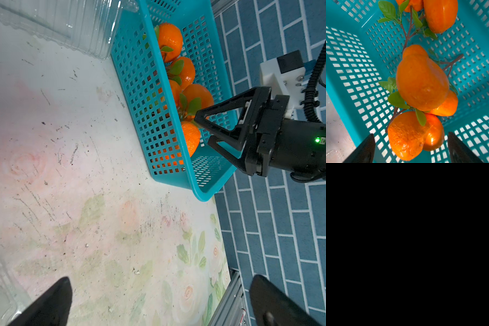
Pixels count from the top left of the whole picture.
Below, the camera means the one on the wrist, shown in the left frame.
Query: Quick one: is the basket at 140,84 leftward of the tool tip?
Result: yep
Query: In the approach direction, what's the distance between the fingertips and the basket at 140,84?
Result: 22.8 centimetres or so.
